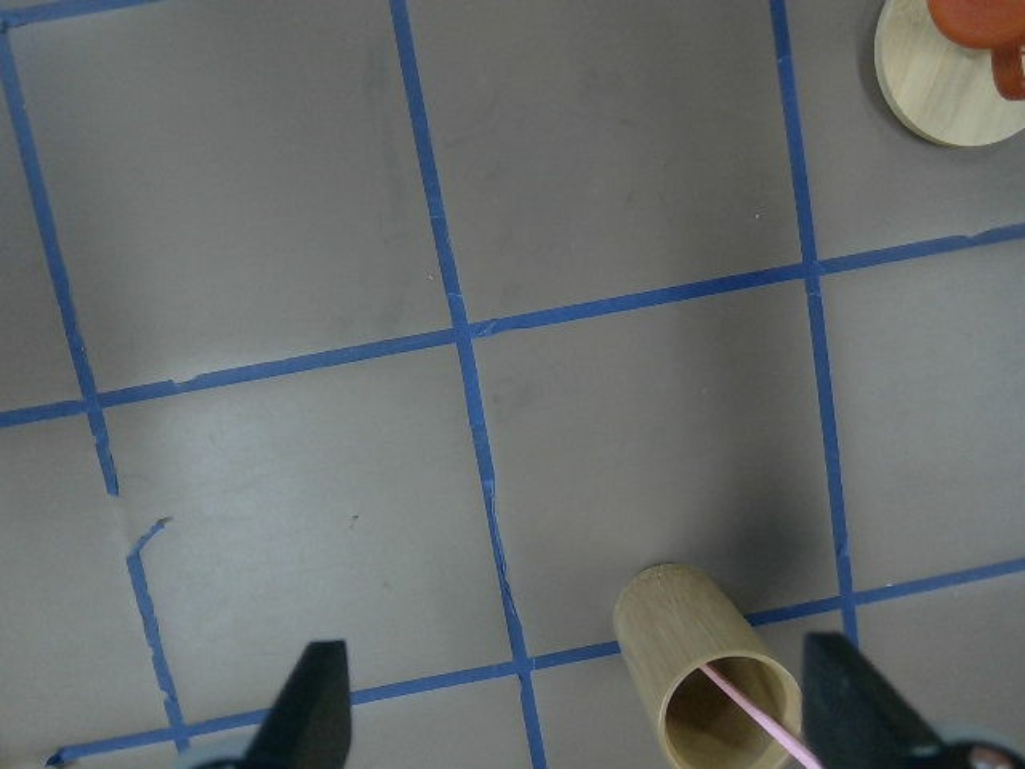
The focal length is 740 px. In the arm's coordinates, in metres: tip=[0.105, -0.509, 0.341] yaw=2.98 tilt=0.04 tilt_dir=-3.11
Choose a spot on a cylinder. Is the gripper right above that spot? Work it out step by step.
Cylinder: at (678, 625)
Going straight down, the gripper lands at: (513, 427)
Gap right in the picture ≈ 0.094 m
Gap up in the picture ≈ -0.110 m
Picture right, in the arm's axes = (cos(yaw), sin(yaw)) = (cos(2.98), sin(2.98)) = (-0.987, 0.161)
Picture up, in the arm's axes = (-sin(yaw), cos(yaw)) = (-0.161, -0.987)
Move = gap right * picture right + gap up * picture up = 0.094 * (-0.987, 0.161) + (-0.110) * (-0.161, -0.987) = (-0.075, 0.124) m
New position = tip + move = (0.105, -0.509) + (-0.075, 0.124) = (0.030, -0.385) m
Distance to move = sqrt((-0.075)^2 + 0.124^2) = 0.145 m
Lined up (within 0.02 m)? 0.145 >= 0.02, so no
